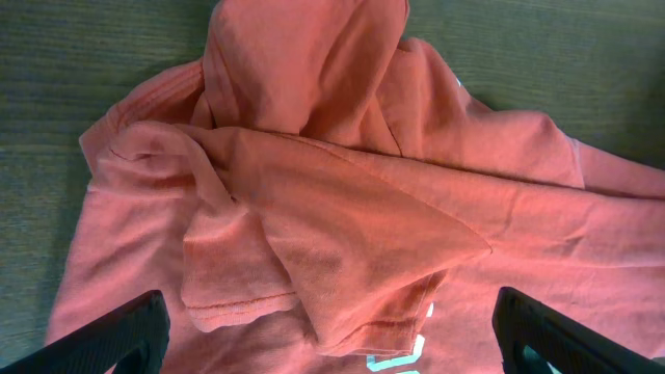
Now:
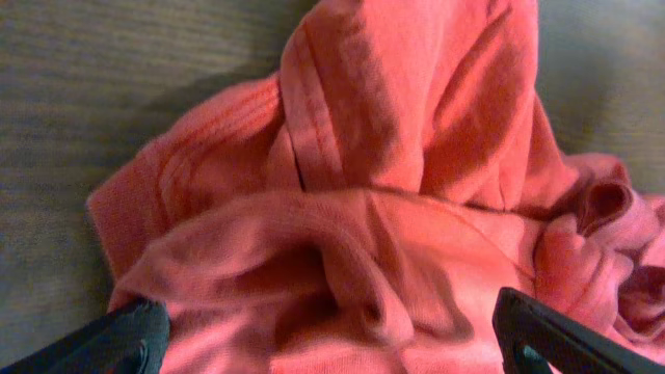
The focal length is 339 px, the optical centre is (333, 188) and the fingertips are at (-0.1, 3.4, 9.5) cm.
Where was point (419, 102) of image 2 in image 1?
[277, 69]
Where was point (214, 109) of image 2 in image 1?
[154, 83]
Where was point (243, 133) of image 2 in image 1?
[176, 97]
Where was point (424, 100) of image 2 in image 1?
[301, 68]
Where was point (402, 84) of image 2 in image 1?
[261, 56]
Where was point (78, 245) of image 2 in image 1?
[76, 166]
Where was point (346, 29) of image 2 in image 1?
[220, 23]
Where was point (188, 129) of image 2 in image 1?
[136, 97]
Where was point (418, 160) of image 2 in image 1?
[289, 111]
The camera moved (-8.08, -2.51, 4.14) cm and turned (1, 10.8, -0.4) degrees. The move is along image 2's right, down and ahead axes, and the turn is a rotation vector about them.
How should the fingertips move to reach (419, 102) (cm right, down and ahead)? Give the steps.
Match in image 1: (277, 69)
Lens distortion: small
Without the rotation = (277, 69) rotated by (-1, -10.8, 0.4) degrees = (210, 69)
Parallax in x = 210 - 419 = -209 px
Pixels from centre = 210 - 333 = -123 px
Depth = (focal length * move right - pixels from centre * move ahead) / parallax = (339 * (-8.08) - (-123) * 4.14) / (-209) = (-2739.12 - (-509.22)) / (-209) = -2229.9 / (-209) = 10.7 cm
Right of the camera = (x - centre x) * depth / focal length = (419 - 333) * 10.7 / 339 = 2.7 cm
Down from the camera = (y - centre y) * depth / focal length = (102 - 188) * 10.7 / 339 = -2.7 cm
From the fingertips = (right, down, depth) - fingertips = (2.7, -2.7, 10.7) - (-0.1, 3.4, 9.5) = (2.8, -6.1, 1.2) cm
If I closed now, would that point be between the fingertips? no
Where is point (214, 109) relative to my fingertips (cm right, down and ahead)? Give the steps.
Match in image 1: (154, 83)
Lens distortion: small
Without the rotation = (154, 83) rotated by (-1, -10.8, 0.4) degrees = (64, 75)
Parallax in x = 64 - 214 = -150 px
Pixels from centre = 64 - 333 = -269 px
Depth = (focal length * move right - pixels from centre * move ahead) / parallax = (339 * (-8.08) - (-269) * 4.14) / (-150) = (-2739.12 - (-1113.66)) / (-150) = -1625.46 / (-150) = 10.8 cm
Right of the camera = (x - centre x) * depth / focal length = (214 - 333) * 10.8 / 339 = -3.8 cm
Down from the camera = (y - centre y) * depth / focal length = (109 - 188) * 10.8 / 339 = -2.5 cm
From the fingertips = (right, down, depth) - fingertips = (-3.8, -2.5, 10.8) - (-0.1, 3.4, 9.5) = (-3.7, -5.9, 1.3) cm
If I closed now, would that point be between the fingertips? no
